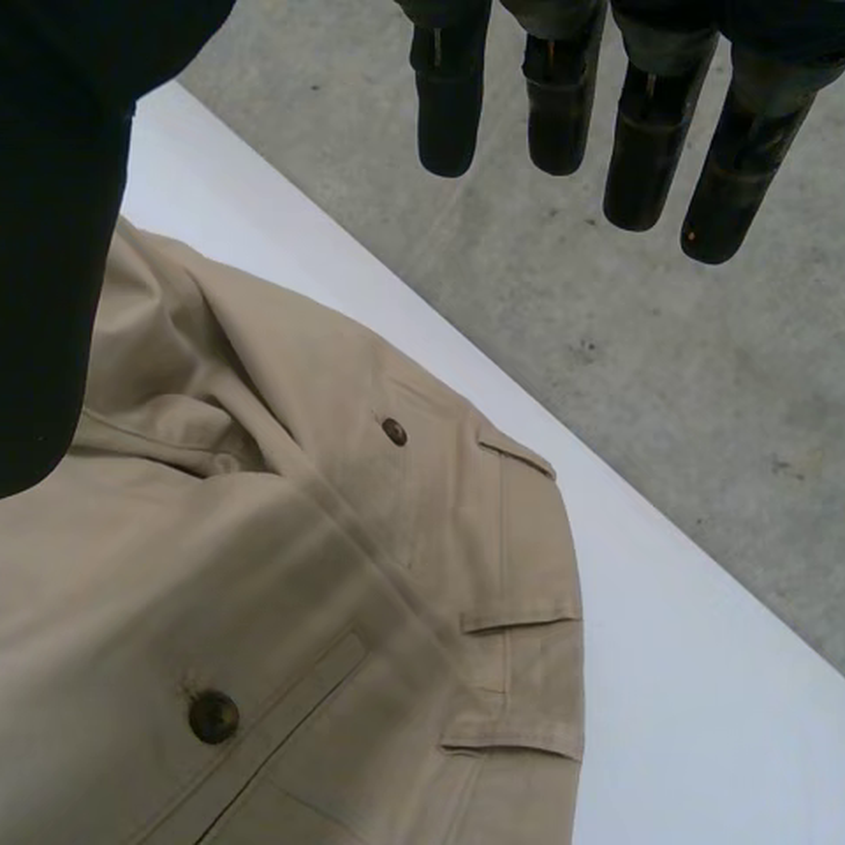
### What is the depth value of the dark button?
220 millimetres, roughly.

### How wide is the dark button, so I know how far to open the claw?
Approximately 16 millimetres.

